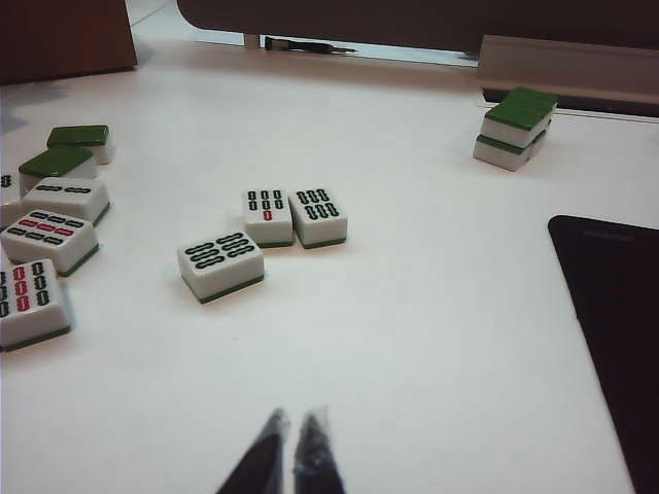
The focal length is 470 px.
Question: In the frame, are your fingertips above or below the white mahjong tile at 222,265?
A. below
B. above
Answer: A

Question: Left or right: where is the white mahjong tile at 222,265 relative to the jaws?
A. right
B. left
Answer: B

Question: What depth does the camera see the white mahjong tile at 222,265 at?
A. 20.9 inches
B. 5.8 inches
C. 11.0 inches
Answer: C

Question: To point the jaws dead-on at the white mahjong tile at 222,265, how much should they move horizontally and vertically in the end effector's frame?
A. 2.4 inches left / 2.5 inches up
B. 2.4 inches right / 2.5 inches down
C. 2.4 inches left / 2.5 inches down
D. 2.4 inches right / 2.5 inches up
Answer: C

